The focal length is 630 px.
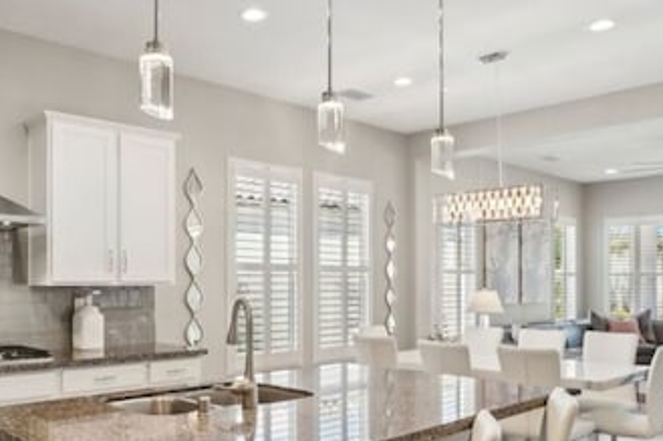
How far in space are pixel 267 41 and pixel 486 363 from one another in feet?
9.49

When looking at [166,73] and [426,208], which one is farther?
[426,208]

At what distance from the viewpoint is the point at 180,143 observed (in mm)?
4945

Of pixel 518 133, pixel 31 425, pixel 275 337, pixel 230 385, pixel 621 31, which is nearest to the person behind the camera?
pixel 31 425

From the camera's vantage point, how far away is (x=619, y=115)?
6.04m

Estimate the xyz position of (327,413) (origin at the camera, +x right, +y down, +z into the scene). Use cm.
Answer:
(-2, 65, 209)

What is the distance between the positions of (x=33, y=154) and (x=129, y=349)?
4.77ft

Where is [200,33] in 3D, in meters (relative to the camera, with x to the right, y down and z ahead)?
(-0.89, -1.24, 4.23)

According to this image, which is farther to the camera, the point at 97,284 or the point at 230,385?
the point at 97,284

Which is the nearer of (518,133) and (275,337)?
(275,337)

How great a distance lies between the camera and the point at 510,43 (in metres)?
4.74

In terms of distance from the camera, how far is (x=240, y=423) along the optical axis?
1908 mm

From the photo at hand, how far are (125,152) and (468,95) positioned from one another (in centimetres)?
319

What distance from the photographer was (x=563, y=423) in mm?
2237

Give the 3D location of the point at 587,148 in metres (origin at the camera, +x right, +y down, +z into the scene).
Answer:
(3.01, -0.84, 8.46)

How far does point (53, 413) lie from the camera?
1965mm

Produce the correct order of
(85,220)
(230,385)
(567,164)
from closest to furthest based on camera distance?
(230,385), (85,220), (567,164)

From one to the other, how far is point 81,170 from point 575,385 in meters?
3.47

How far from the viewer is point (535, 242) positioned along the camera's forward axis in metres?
9.92

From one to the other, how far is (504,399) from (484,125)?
4.75 m

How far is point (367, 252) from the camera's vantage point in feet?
21.8

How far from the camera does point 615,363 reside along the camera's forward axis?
5.37 m

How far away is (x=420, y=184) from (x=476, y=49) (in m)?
2.66
